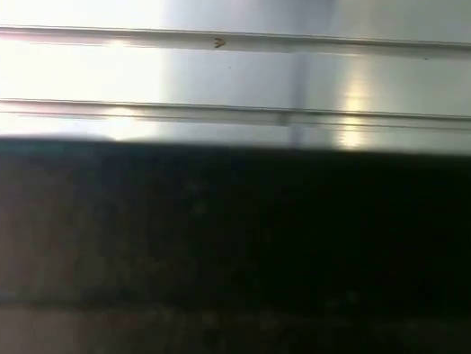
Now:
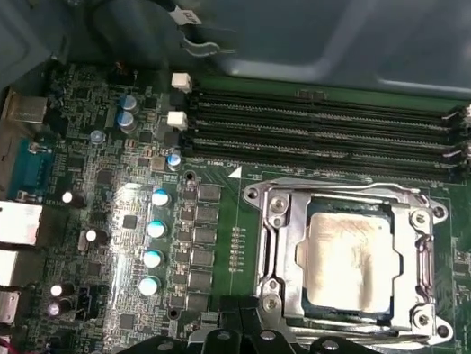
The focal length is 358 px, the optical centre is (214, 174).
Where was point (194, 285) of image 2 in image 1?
out of view
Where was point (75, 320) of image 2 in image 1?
out of view
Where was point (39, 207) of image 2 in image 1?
out of view
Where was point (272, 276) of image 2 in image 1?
out of view
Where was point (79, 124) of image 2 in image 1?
out of view
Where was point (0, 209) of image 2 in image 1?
out of view
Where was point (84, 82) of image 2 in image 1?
out of view
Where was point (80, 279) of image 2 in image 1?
out of view
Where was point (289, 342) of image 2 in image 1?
out of view
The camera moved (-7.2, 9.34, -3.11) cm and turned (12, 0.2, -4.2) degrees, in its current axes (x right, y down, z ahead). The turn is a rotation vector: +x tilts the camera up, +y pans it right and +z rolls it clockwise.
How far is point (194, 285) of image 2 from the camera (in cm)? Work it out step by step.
Same point in image 1: out of view, so can't triangulate
Estimated depth ≈ 16.3 cm
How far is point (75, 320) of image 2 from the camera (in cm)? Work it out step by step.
Same point in image 1: out of view, so can't triangulate
Estimated depth ≈ 16.3 cm
